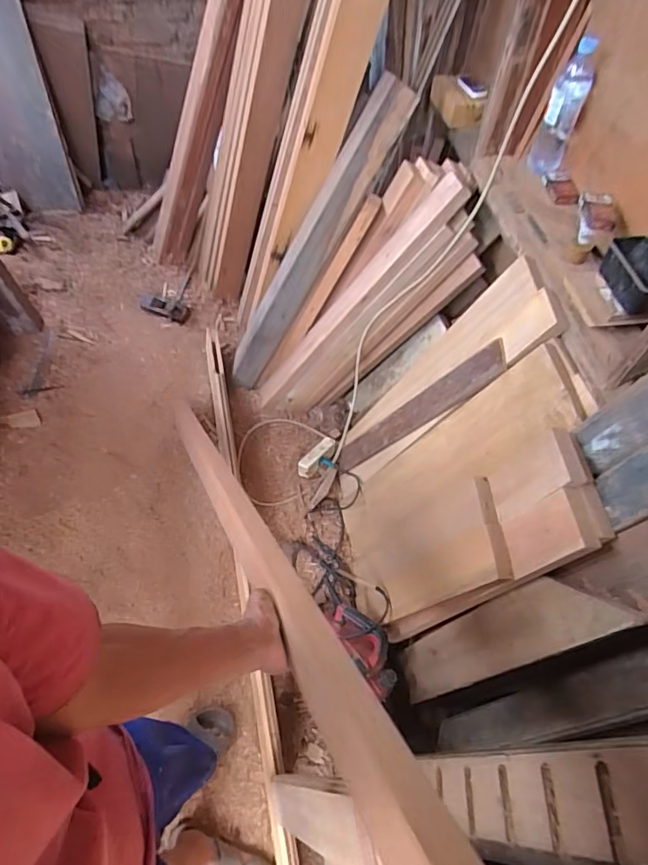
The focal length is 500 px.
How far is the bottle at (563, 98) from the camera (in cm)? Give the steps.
Opposite edges: (593, 34), (537, 175)
Physical size ≈ 30.9 cm
Apparent size = sqrt((593 - 537)^2 + (175 - 34)^2) = 152 px
Depth = focal length * physical size / apparent size = 500 * 30.9 / 152 = 101.6 cm
